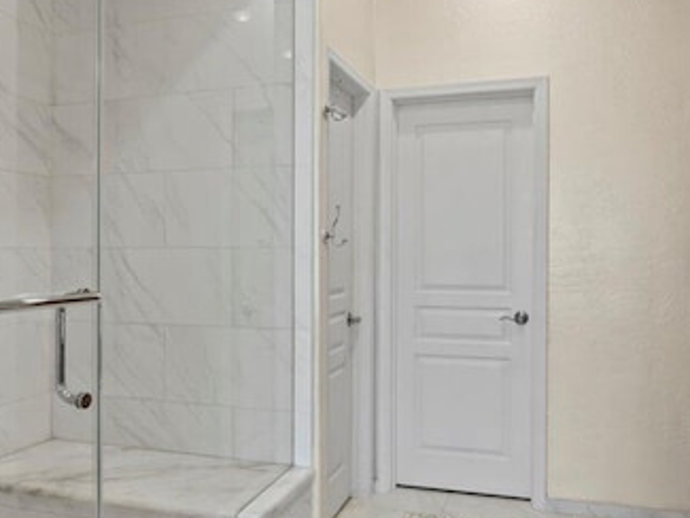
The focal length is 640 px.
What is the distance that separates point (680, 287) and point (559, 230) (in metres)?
0.58

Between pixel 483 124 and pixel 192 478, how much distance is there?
7.09 feet

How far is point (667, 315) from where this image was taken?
2921 mm

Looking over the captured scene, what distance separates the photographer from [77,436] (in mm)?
1547

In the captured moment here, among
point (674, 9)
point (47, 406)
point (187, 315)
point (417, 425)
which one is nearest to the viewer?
point (47, 406)

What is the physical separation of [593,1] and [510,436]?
215 centimetres

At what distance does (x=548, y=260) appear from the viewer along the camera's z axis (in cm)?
307

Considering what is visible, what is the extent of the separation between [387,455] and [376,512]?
1.04 feet

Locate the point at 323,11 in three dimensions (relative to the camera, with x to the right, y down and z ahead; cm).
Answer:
(-8, -90, 229)

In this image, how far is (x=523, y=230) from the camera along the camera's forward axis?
3.15m

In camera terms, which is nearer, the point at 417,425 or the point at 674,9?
the point at 674,9

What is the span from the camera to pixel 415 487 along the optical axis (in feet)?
11.1

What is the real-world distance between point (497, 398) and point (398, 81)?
1678mm

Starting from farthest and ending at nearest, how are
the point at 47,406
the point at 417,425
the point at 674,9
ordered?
the point at 417,425 > the point at 674,9 > the point at 47,406

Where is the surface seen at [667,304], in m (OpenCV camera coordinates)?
(1.47, 0.20, 2.92)

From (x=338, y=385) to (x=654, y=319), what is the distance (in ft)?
4.89

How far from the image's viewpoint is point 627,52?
2920mm

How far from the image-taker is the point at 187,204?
2.00 m

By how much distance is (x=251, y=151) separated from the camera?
222 cm

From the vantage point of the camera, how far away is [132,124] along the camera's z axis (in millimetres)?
1757

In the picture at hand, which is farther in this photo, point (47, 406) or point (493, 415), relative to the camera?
point (493, 415)

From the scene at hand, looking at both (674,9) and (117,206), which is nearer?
(117,206)

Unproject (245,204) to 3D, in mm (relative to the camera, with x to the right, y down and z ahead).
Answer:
(-341, -191, 2215)
